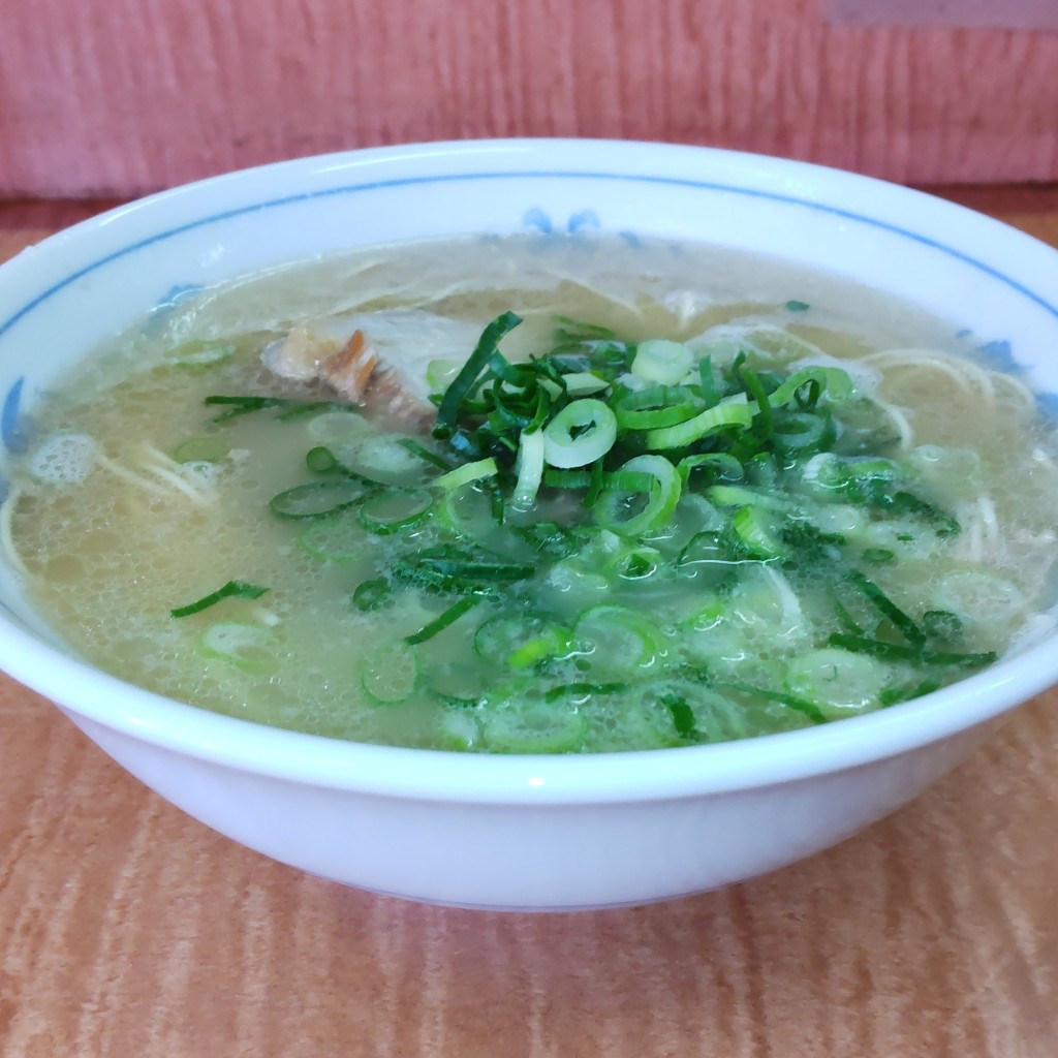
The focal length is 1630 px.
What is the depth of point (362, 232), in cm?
40.8
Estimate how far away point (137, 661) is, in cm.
27.7
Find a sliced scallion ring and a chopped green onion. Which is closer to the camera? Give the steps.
Sliced scallion ring: at (704, 425), depth ≈ 30.9 cm
Chopped green onion: at (911, 653), depth ≈ 27.6 cm
Compare the depths: 27.6 < 30.9
Answer: chopped green onion
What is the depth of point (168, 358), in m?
0.367
